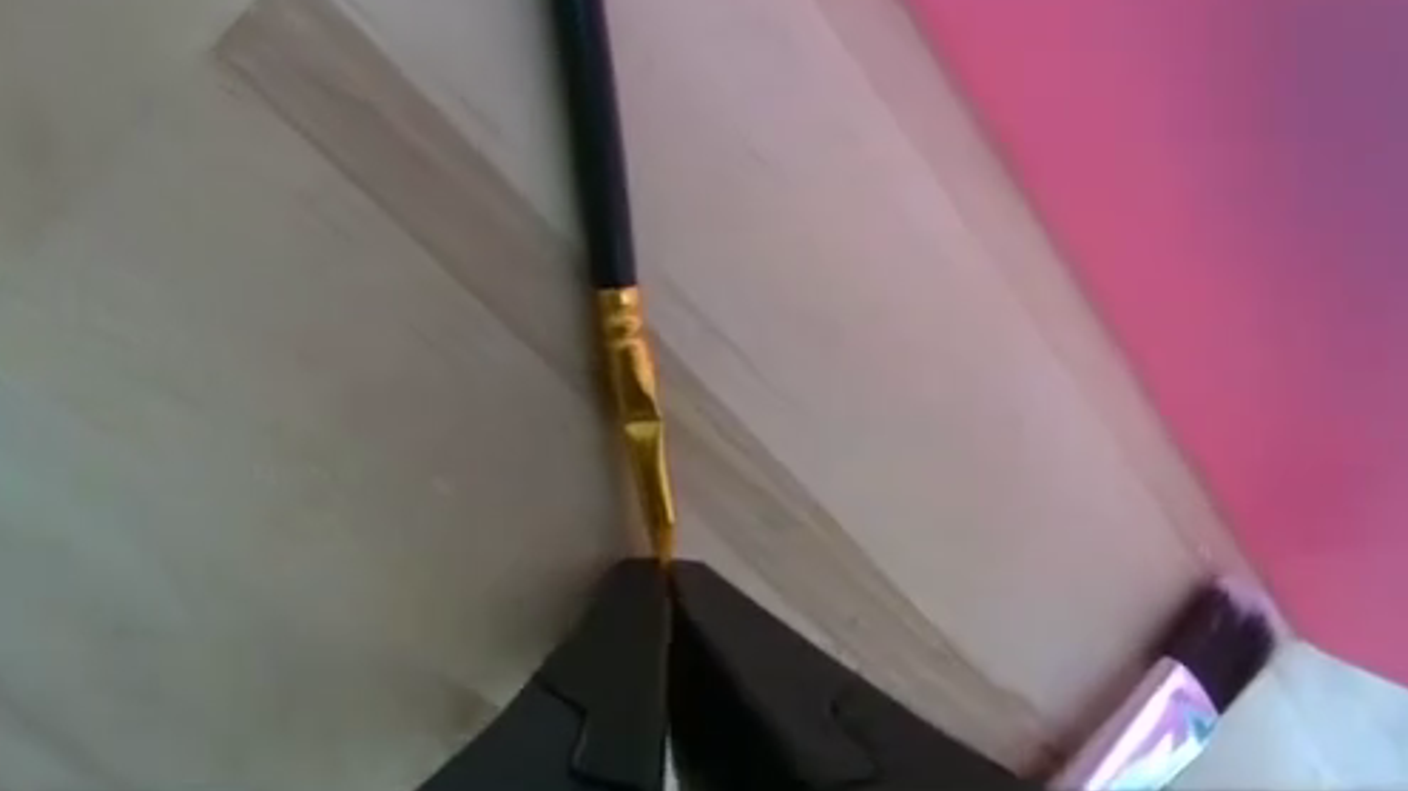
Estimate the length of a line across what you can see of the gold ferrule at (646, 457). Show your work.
Real size: about 2.8 cm
Edge pixels: (616, 288), (665, 562)
Apparent size = sqrt((665 - 616)^2 + (562 - 288)^2) = 278 px
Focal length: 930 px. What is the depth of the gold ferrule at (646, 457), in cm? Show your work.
Distance = focal length * real size / apparent size = 930 * 2.8 / 278 = 9.4 cm
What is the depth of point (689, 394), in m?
0.093
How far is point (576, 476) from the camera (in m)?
0.088
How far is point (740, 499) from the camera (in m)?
0.097
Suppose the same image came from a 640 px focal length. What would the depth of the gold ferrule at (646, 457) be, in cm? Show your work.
Distance = focal length * real size / apparent size = 640 * 2.8 / 278 = 6.4 cm
